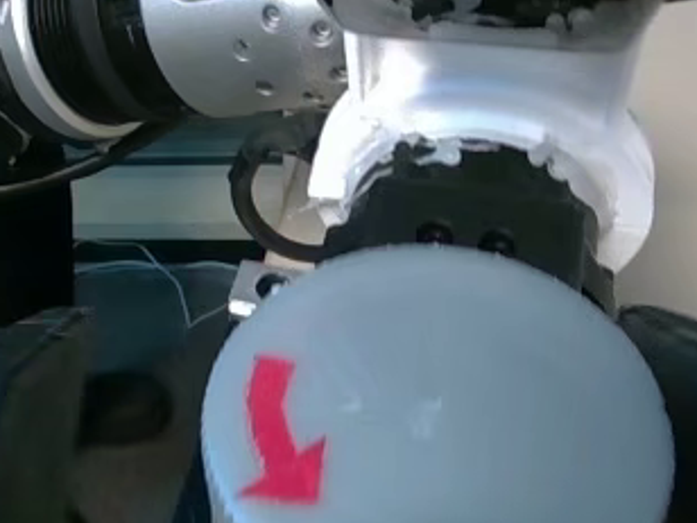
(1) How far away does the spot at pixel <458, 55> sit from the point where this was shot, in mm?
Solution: 191 mm
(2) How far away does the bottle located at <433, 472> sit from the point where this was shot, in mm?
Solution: 92 mm
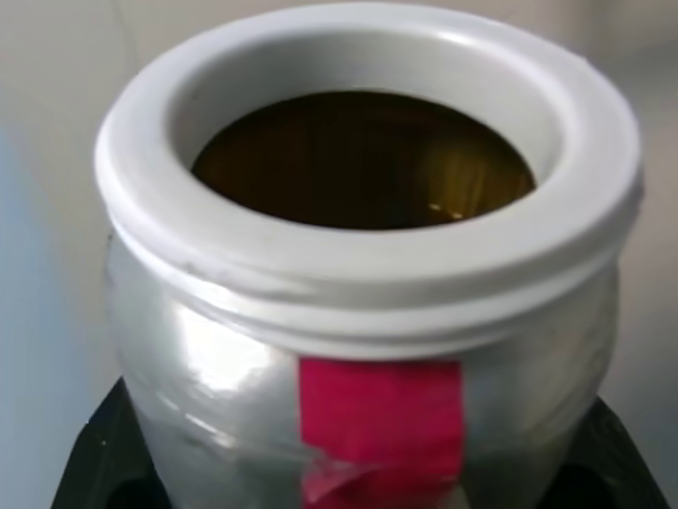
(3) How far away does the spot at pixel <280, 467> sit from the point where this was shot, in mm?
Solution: 62 mm
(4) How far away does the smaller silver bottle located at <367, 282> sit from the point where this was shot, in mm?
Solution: 52 mm
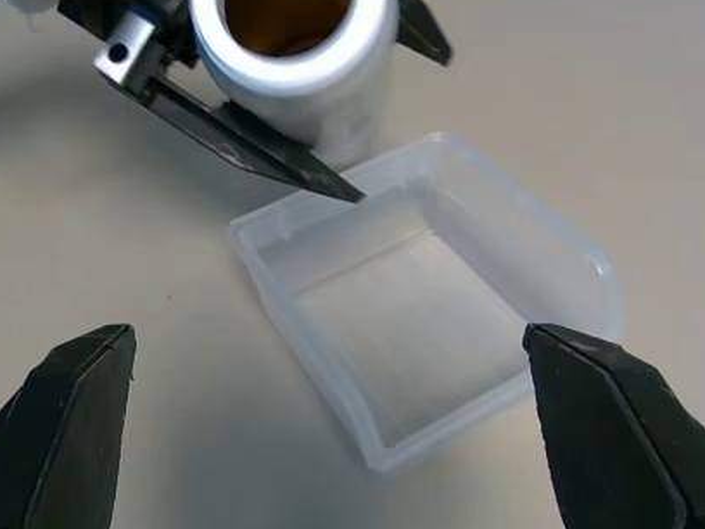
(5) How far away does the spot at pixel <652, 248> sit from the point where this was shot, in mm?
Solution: 290 mm
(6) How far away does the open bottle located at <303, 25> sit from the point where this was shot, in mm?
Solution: 214 mm
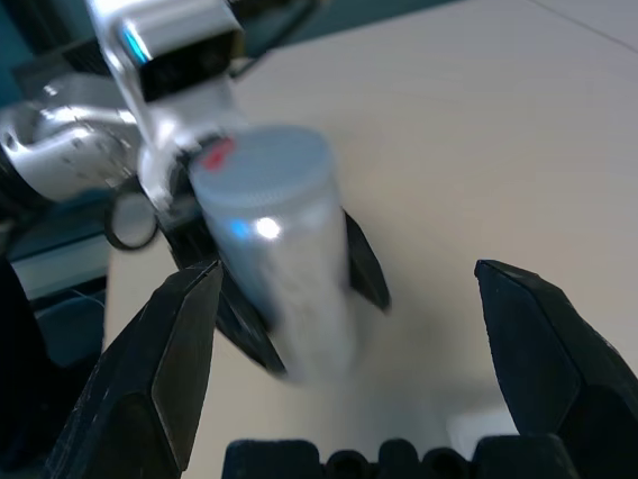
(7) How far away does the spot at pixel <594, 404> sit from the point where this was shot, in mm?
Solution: 75 mm
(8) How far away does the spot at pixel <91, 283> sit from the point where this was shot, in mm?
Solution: 1251 mm
